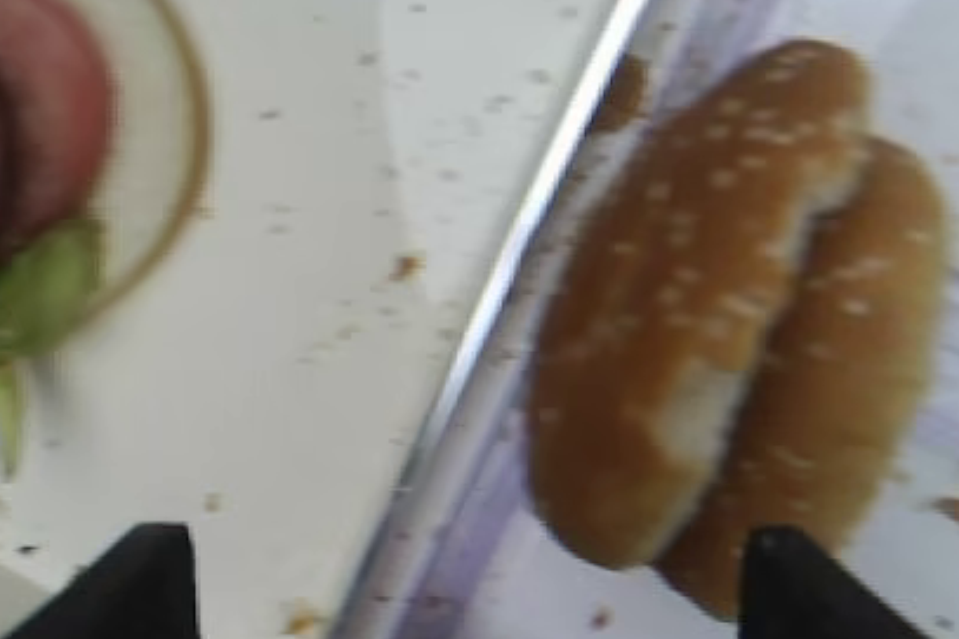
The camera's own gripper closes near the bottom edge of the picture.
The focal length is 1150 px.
Tell me whether the standing bun halves at 733,333 sits left of the fingers. no
How far forward until the jaws are level with the standing bun halves at 733,333? A rough figure will do. Write numbers in words. thirty-four millimetres
Looking through the wrist camera, do I go up or down to face the standing bun halves at 733,333 head-on? up
